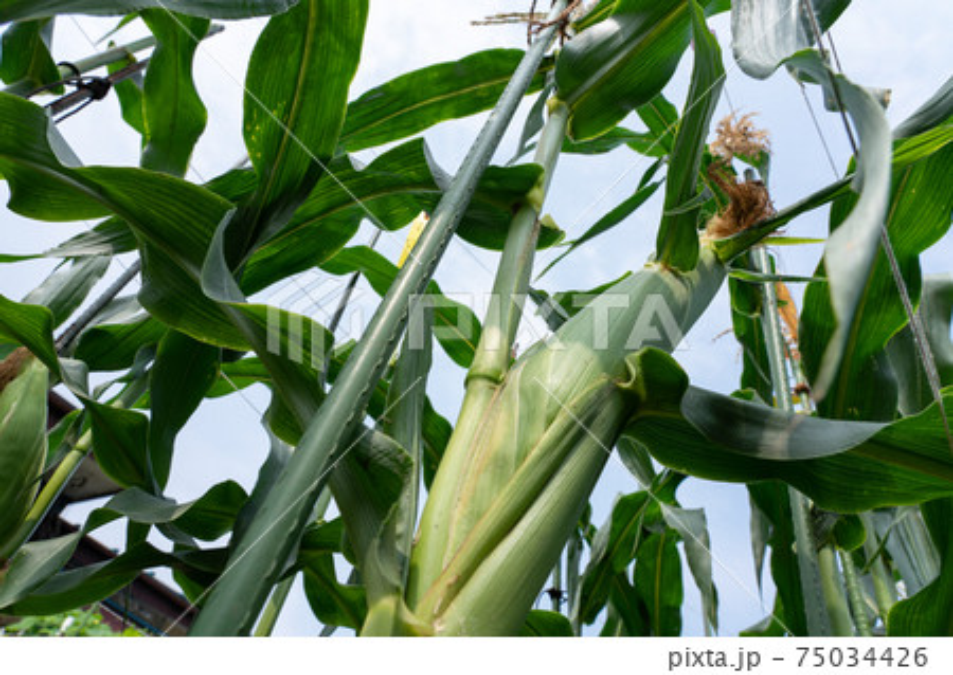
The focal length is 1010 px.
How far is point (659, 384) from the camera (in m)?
0.626
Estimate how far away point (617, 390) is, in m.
0.627
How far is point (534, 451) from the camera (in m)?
0.581
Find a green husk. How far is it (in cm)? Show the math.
Pixel: (545, 449)
Edge pixels: (430, 618), (706, 246)
Apparent span = √((706 - 430)² + (618 - 246)²) = 463 px
Real span ≈ 26.9 cm
Distance = focal length · real span / apparent span = 1010 · 26.9 / 463 = 58.7 cm
